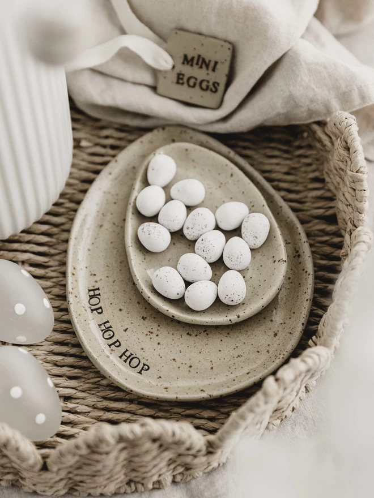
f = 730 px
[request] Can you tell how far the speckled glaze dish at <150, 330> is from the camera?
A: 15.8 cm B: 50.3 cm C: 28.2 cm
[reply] B
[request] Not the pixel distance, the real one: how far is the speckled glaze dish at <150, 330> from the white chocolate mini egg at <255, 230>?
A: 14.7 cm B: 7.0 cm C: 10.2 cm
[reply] C
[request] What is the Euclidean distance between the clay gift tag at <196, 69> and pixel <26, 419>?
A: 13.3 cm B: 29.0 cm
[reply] B
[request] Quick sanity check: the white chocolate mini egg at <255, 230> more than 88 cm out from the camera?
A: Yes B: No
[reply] B
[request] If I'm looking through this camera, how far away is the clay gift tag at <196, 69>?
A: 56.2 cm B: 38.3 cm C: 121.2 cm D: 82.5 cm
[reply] A
